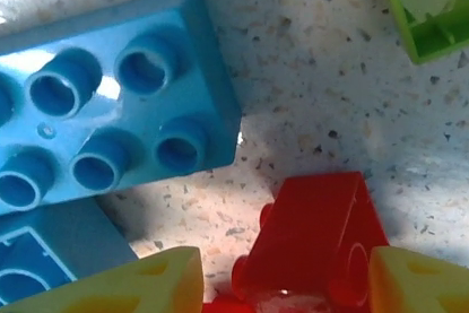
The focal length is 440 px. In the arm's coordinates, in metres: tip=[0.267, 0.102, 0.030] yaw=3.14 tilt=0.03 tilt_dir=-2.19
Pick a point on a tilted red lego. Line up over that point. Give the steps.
Tilted red lego: at (328, 240)
Spot straight below the gripper: (285, 267)
Offset right in the image ≈ 0.009 m
Offset up in the image ≈ 0.012 m
Image right, in the arm's axes = (cos(yaw), sin(yaw)) = (cos(3.14), sin(3.14)) = (-1.000, 0.002)
Image up, in the arm's axes = (-sin(yaw), cos(yaw)) = (-0.002, -1.000)
Move = offset right · image right + offset up · image up = 0.009 · (-1.000, 0.002) + 0.012 · (-0.002, -1.000) = (-0.009, -0.012) m
New position = tip + move = (0.267, 0.102) + (-0.009, -0.012) = (0.258, 0.090) m
Length of the move = √((-0.009)² + (-0.012)²) = 0.015 m
Lined up before the move (within 0.02 m)? 0.015 < 0.02, so yes
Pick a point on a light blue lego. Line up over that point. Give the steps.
Light blue lego: at (62, 127)
Spot straight below the gripper: (285, 267)
Offset right in the image ≈ -0.040 m
Offset up in the image ≈ 0.033 m
Image right, in the arm's axes = (cos(yaw), sin(yaw)) = (cos(3.14), sin(3.14)) = (-1.000, 0.002)
Image up, in the arm's axes = (-sin(yaw), cos(yaw)) = (-0.002, -1.000)
Move = offset right · image right + offset up · image up = -0.040 · (-1.000, 0.002) + 0.033 · (-0.002, -1.000) = (0.040, -0.033) m
New position = tip + move = (0.267, 0.102) + (0.040, -0.033) = (0.307, 0.069) m
Length of the move = √(0.040² + (-0.033)²) = 0.052 m
Lined up before the move (within 0.02 m)? 0.052 ≥ 0.02, so no
